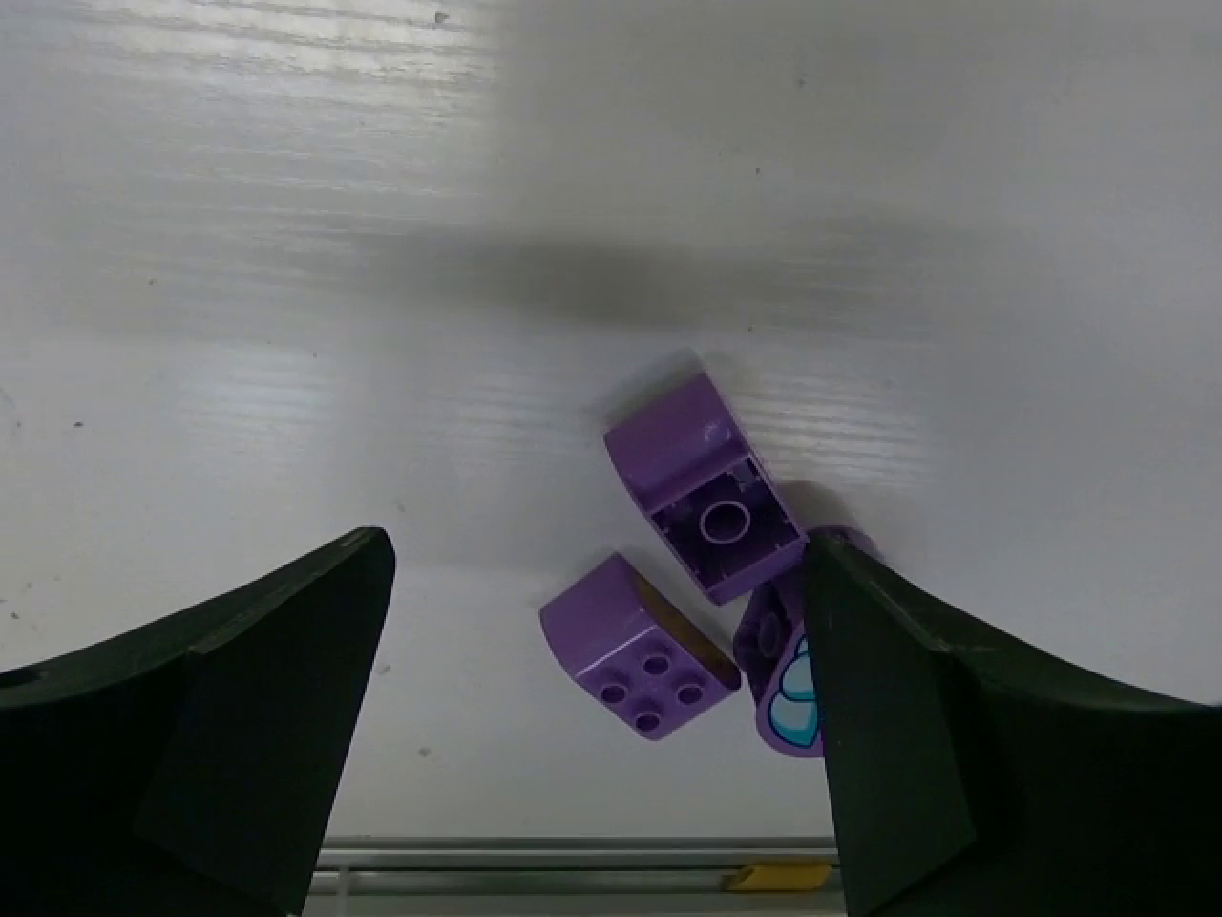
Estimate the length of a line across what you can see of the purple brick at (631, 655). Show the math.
Physical size ≈ 3.4 cm
Opposite edges: (594, 696), (675, 610)
Size in pixels = √((675 - 594)² + (696 - 610)²) = 118 px
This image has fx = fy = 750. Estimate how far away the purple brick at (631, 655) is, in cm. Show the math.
Distance from the camera = focal length × physical size / size in pixels = 750 × 3.4 / 118 = 21.6 cm
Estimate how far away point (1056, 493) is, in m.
0.222
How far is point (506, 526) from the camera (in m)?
0.213
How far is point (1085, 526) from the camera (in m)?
0.229
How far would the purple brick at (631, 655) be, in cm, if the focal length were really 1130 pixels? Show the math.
Distance from the camera = focal length × physical size / size in pixels = 1130 × 3.4 / 118 = 32.6 cm
